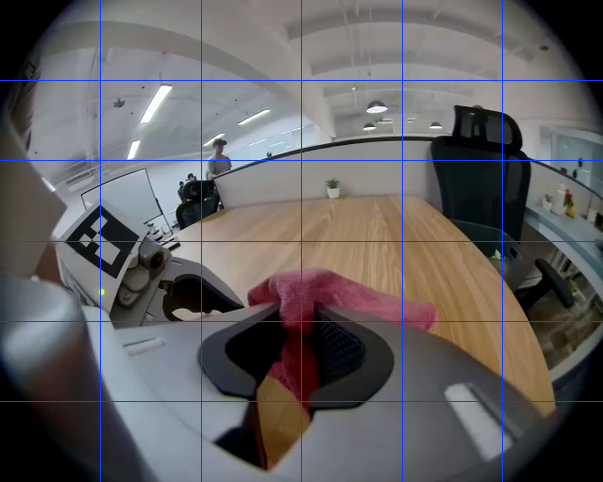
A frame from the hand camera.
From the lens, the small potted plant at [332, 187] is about 25.5 inches away.
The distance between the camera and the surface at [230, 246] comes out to 15.8 inches.
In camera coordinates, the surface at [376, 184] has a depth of 23.2 inches.
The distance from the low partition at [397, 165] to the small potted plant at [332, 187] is 12.2 inches.
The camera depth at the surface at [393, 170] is 20.9 inches.
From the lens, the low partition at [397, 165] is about 20.4 inches away.
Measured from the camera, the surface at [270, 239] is 15.5 inches away.
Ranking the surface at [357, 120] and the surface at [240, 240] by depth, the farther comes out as the surface at [357, 120].
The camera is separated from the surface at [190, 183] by 31.9 inches.
